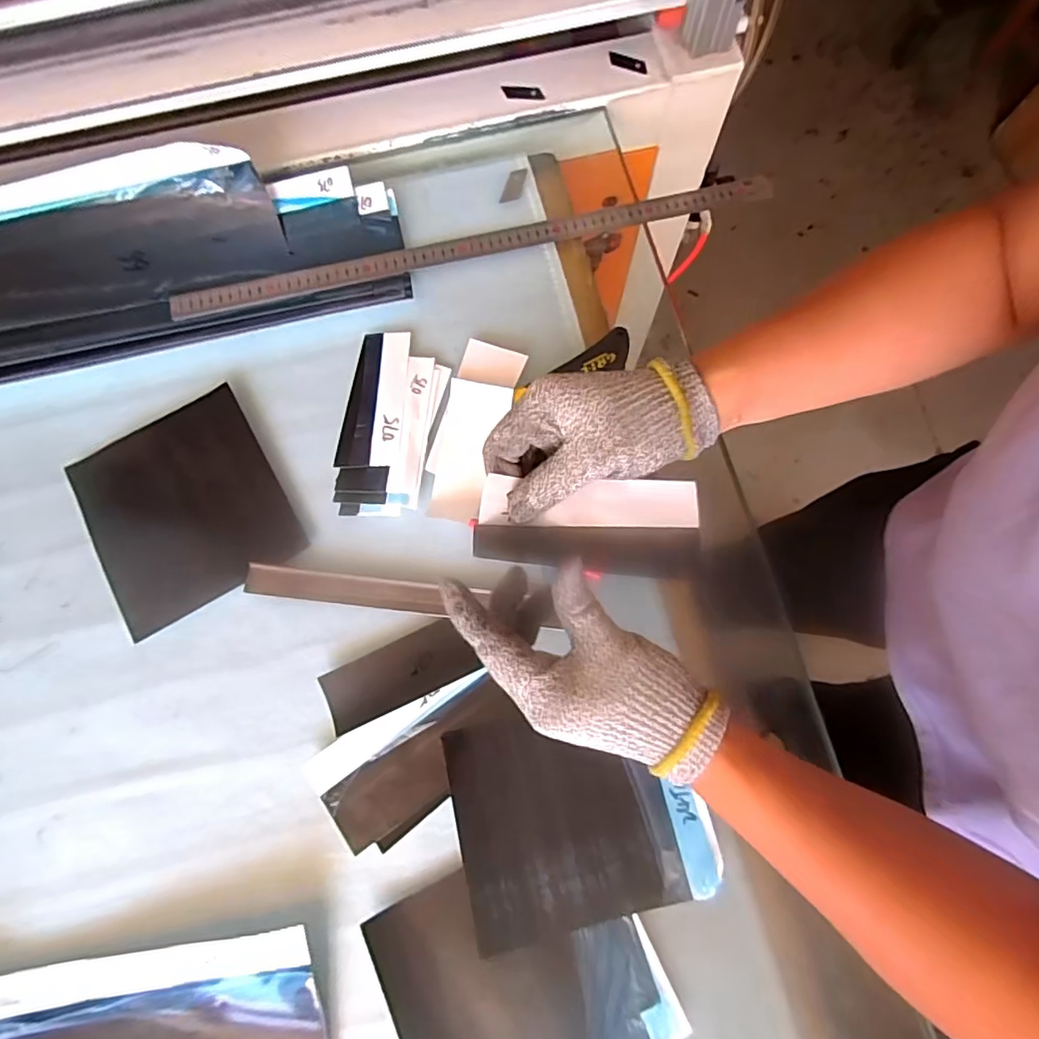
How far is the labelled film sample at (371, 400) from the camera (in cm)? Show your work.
Edges: (386, 332), (363, 468)
True span ~ 13.1 cm
Span in the image = sqrt((386 - 363)**2 + (468 - 332)**2) = 138 px
Focal length ~ 560 px
Distance from the camera = focal length * true span / span in the image = 560 * 13.1 / 138 = 53.2 cm
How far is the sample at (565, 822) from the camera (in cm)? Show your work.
Edges: (463, 868), (706, 806)
True span ~ 20.0 cm
Span in the image = sqrt((706 - 463)**2 + (868 - 806)**2) = 251 px
Distance from the camera = focal length * true span / span in the image = 560 * 20.0 / 251 = 44.6 cm
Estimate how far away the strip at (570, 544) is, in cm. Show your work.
Edges: (472, 547), (701, 555)
True span ~ 13.3 cm
Span in the image = sqrt((701 - 472)**2 + (555 - 547)**2) = 229 px
Distance from the camera = focal length * true span / span in the image = 560 * 13.3 / 229 = 32.5 cm
